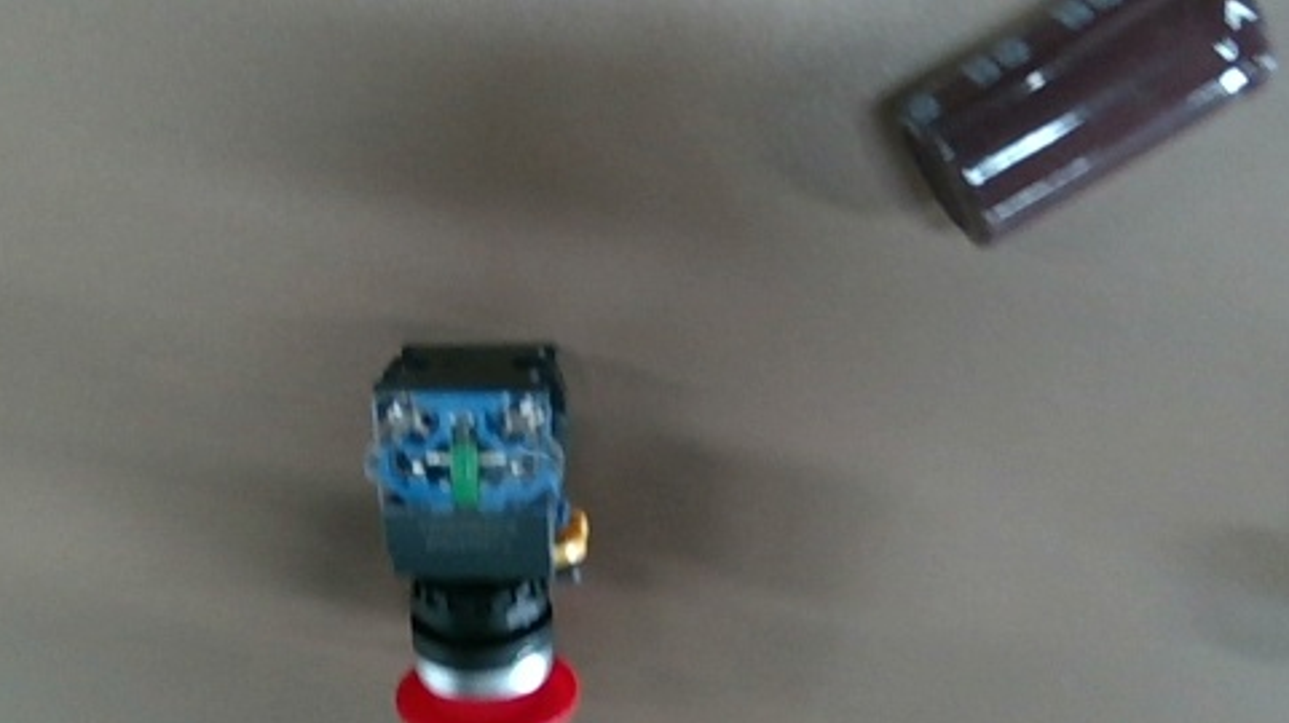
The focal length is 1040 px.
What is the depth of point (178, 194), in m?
0.201
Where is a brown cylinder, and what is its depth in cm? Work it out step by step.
Pixel: (1033, 116)
Edges: (1045, 11), (1130, 159)
Apparent size = √((1130 − 1045)² + (159 − 11)²) = 171 px
True size ≈ 2.9 cm
Distance = focal length × true size / apparent size = 1040 × 2.9 / 171 = 17.6 cm
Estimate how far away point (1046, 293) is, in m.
0.203
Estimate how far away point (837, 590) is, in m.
0.229
